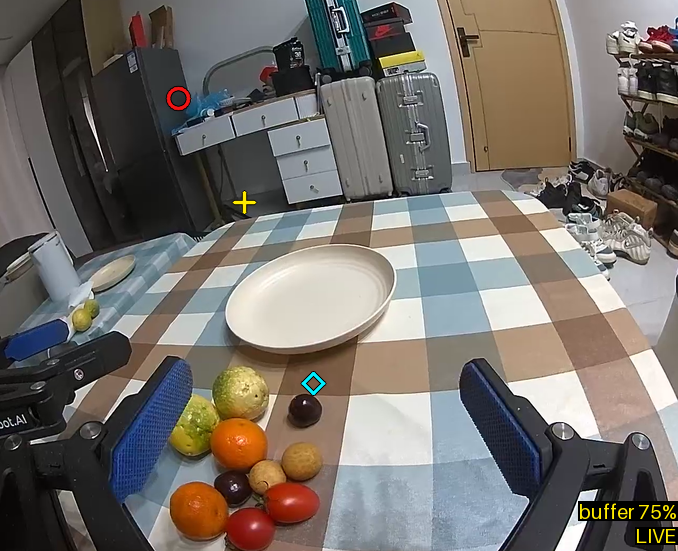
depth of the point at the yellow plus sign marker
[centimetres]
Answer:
246.2 centimetres
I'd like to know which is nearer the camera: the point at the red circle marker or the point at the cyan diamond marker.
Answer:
the point at the cyan diamond marker
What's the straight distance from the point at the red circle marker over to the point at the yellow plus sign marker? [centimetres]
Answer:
99.2 centimetres
